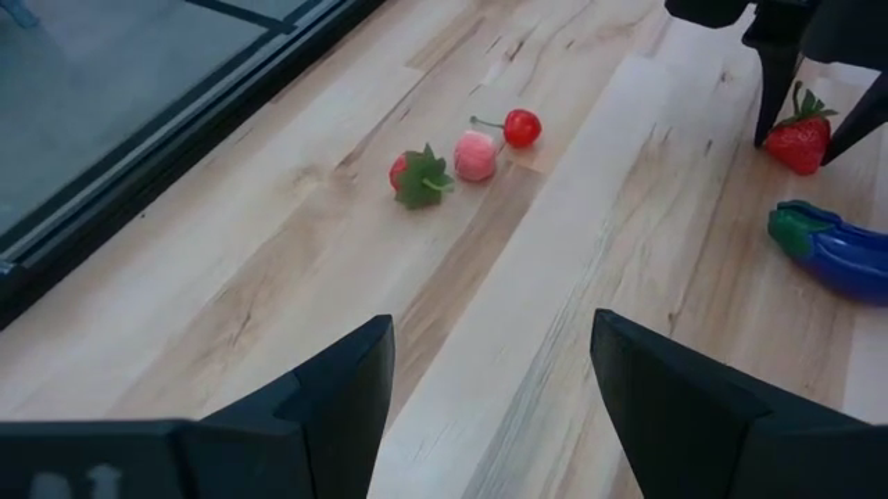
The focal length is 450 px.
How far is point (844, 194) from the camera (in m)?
0.27
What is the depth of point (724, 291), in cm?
23.8
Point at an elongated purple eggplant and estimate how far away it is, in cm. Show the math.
Location: (834, 248)
Edges: (819, 280), (843, 221)
Apparent span = √((843 - 819)² + (280 - 221)²) = 64 px
Physical span ≈ 3.2 cm
Depth = focal length × physical span / apparent span = 450 × 3.2 / 64 = 22.5 cm
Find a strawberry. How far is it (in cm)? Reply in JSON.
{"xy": [797, 140], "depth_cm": 26.8}
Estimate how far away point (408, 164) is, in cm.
26.4
